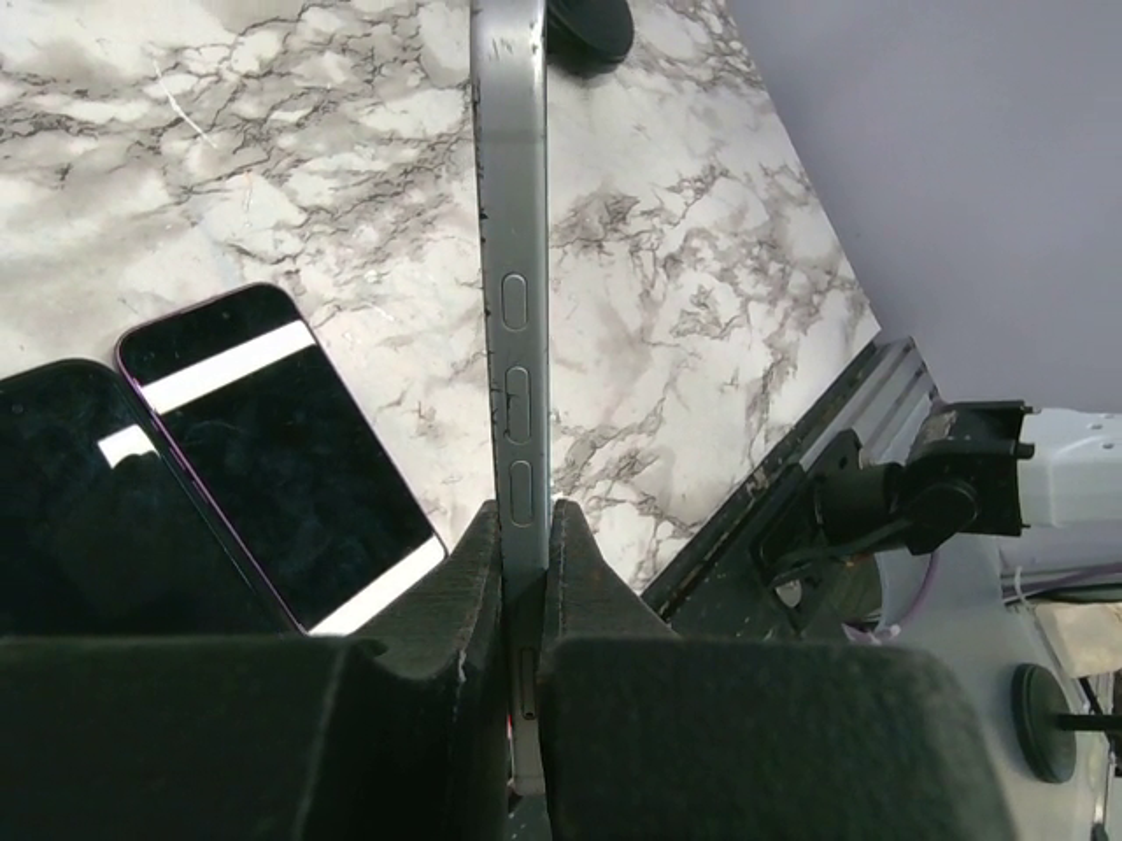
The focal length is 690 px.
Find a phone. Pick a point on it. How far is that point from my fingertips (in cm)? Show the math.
Where the fingertips would meet: at (535, 516), depth ≈ 14.9 cm
Phone: at (248, 398), depth ≈ 26.3 cm
Ahead = object depth − fingertip depth = 26.3 − 14.9 = 11.4 cm
Right of the fingertips ≈ -11.6 cm
Down from the fingertips ≈ -3.1 cm
Distance = √(ahead² + right² + down²) = √(11.4² + (-11.6)² + (-3.1)²) = 16.6 cm
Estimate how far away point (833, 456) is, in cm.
55.9
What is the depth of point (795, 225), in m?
0.639
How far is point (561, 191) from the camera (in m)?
0.432
